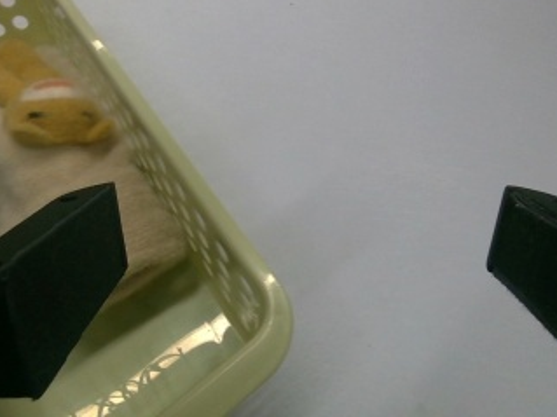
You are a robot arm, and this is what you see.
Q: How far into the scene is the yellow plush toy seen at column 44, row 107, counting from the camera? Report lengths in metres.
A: About 0.167 m.
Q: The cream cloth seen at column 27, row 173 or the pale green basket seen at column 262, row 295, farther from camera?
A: The cream cloth.
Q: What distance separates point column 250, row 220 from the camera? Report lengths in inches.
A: About 8.5 in.
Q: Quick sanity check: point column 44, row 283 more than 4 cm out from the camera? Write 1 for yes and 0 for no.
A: 1
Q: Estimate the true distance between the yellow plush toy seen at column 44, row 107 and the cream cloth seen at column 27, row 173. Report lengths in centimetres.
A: About 3.0 cm.
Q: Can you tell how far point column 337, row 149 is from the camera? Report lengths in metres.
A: About 0.244 m.
